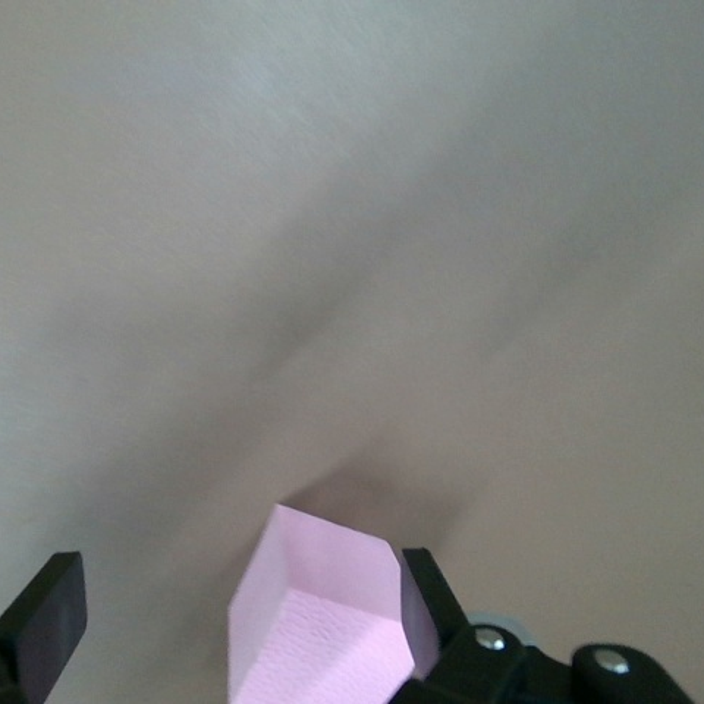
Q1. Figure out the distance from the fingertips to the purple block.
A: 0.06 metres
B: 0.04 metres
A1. A

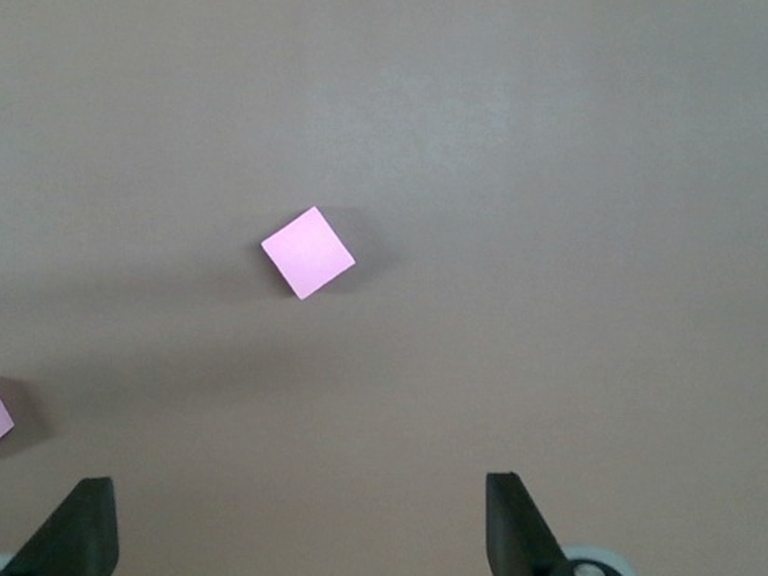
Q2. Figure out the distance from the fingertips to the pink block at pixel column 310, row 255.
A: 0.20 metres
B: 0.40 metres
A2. B

